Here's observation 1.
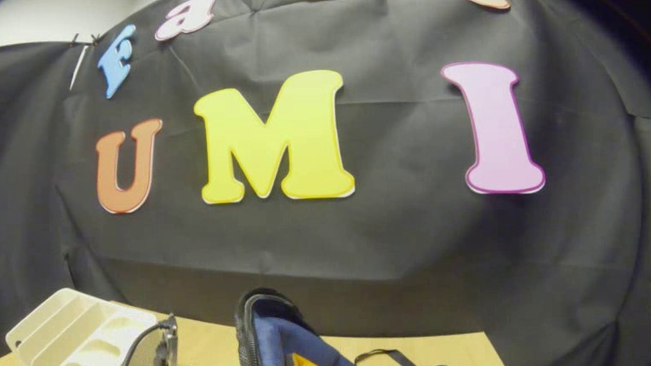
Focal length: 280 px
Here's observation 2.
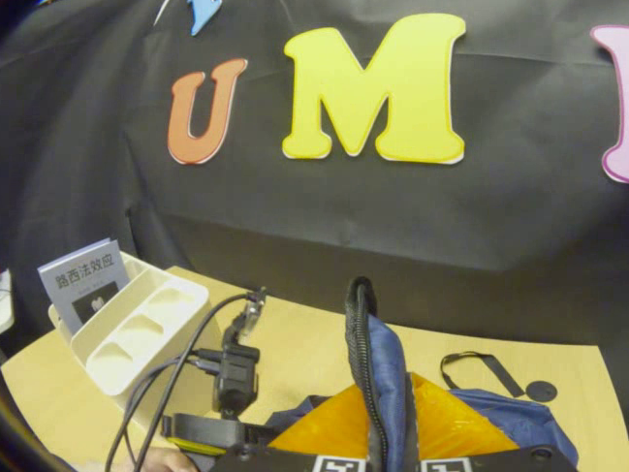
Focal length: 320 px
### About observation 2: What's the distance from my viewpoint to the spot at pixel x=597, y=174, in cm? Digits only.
28.3

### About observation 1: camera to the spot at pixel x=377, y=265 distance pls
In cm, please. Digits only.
48.7

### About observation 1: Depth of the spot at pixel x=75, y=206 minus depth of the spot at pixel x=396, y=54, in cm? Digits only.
14.8

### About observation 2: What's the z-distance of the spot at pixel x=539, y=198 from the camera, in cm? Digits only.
34.9

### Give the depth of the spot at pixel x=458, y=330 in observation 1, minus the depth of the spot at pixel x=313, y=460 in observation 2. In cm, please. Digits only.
41.4

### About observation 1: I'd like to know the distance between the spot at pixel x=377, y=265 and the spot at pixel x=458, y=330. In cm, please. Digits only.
28.2

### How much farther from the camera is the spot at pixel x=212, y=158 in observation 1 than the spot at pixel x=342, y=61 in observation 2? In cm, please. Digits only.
10.7

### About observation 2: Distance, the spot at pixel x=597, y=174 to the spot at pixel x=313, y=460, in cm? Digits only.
47.4

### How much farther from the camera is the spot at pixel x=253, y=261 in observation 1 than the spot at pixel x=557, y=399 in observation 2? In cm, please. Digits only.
24.2

